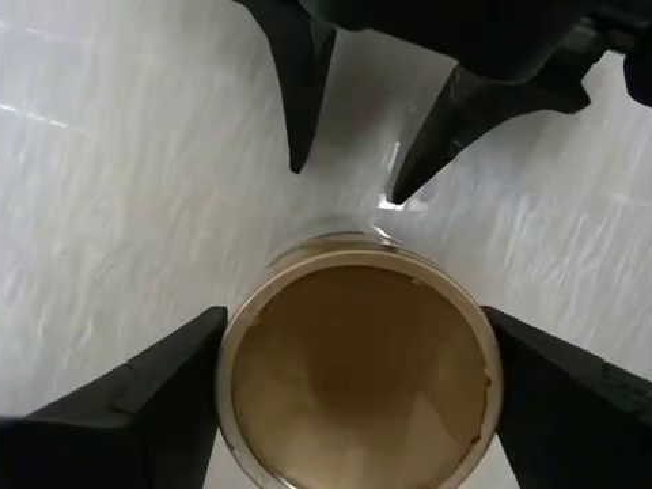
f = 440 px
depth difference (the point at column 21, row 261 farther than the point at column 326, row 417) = 0.092m
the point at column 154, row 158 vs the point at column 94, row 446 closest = the point at column 94, row 446
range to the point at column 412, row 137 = 0.183m
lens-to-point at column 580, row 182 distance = 0.187m
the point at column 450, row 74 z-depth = 0.180m
